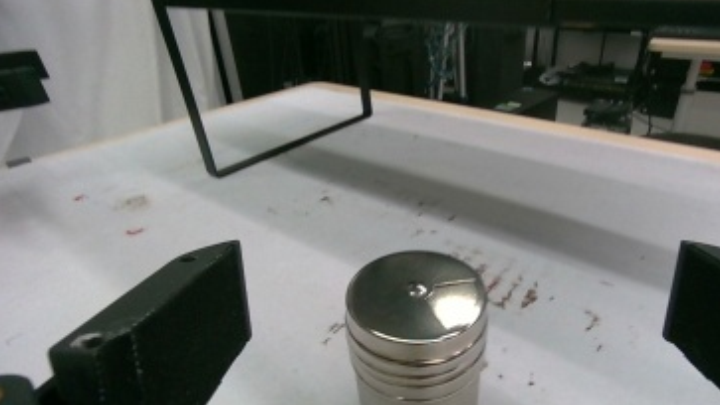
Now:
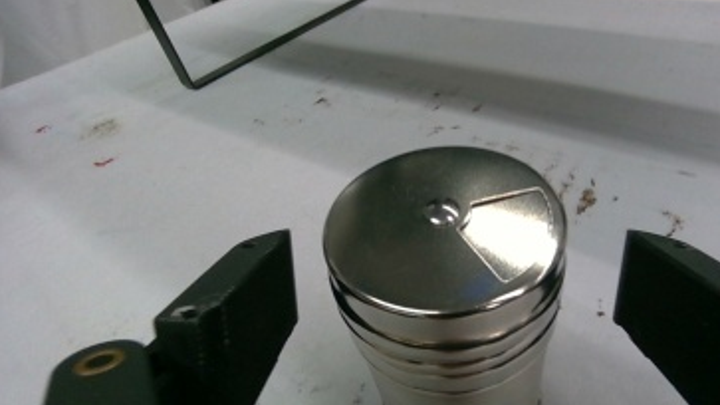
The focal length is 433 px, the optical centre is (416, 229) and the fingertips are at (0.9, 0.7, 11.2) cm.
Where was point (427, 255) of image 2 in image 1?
[406, 310]
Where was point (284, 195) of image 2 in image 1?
[290, 274]
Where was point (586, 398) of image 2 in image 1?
out of view
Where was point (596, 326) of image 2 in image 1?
[526, 392]
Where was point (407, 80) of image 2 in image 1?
[398, 189]
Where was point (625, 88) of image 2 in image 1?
[569, 213]
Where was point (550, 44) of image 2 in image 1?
[514, 172]
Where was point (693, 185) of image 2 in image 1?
[610, 293]
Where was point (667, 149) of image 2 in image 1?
[594, 264]
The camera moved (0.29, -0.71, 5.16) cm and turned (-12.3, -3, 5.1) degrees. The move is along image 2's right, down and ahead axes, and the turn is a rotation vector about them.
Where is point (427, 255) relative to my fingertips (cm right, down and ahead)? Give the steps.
Match in image 1: (406, 310)
Lens distortion: small
Corrected for the turn = (406, 310) rotated by (12.3, 3, -5.1) degrees = (432, 216)
Disparity in y = 216 - 255 = -39 px
Pixels from centre = 216 - 229 = -13 px
Depth = (focal length · move down - pixels from centre · move ahead) / disparity = (433 · (-0.71) - (-13) · 5.16) / (-39) = (-307.43 - (-67.08)) / (-39) = -240.35 / (-39) = 6.2 cm
Right of the camera = (x - centre x) · depth / focal length = (427 - 416) · 6.2 / 433 = 0.2 cm
Down from the camera = (y - centre y) · depth / focal length = (255 - 229) · 6.2 / 433 = 0.4 cm
From the fingertips = (right, down, depth) - fingertips = (0.2, 0.4, 6.2) - (0.9, 0.7, 11.2) = (-0.7, -0.3, -5.0) cm
Between the fingers? no
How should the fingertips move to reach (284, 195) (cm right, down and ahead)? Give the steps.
Match in image 1: (290, 274)
Lens distortion: small
Corrected for the turn = (290, 274) rotated by (12.3, 3, -5.1) degrees = (315, 191)
Disparity in x = 315 - 284 = 31 px
Pixels from centre = 315 - 416 = -101 px
Depth = (focal length · move right - pixels from centre · move ahead) / disparity = (433 · 0.29 - (-101) · 5.16) / 31 = (125.57 - (-521.16)) / 31 = 646.73 / 31 = 20.9 cm
Right of the camera = (x - centre x) · depth / focal length = (284 - 416) · 20.9 / 433 = -6.4 cm
Down from the camera = (y - centre y) · depth / focal length = (195 - 229) · 20.9 / 433 = -1.6 cm
From the fingertips = (right, down, depth) - fingertips = (-6.4, -1.6, 20.9) - (0.9, 0.7, 11.2) = (-7.3, -2.3, 9.7) cm
Between the fingers? no
